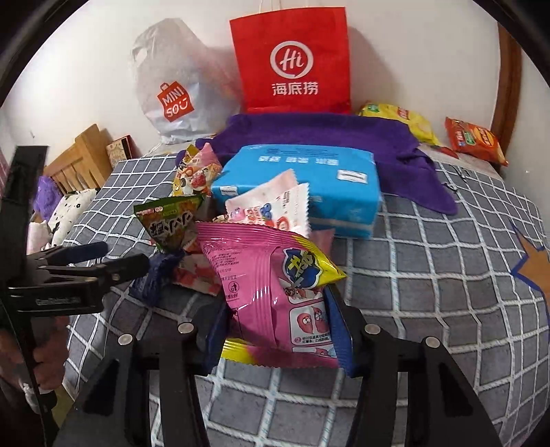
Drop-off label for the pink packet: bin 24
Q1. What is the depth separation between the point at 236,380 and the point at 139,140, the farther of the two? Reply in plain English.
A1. Approximately 52.5cm.

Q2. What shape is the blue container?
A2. A rectangular box

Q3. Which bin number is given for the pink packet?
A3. The pink packet goes in bin 24.

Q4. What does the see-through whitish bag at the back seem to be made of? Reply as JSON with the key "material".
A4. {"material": "plastic"}

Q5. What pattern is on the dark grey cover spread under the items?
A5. A grid of pale lines

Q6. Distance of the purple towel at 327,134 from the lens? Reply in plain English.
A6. That's 36.0cm.

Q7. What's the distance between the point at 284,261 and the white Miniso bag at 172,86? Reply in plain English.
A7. About 47.4cm, straight-line.

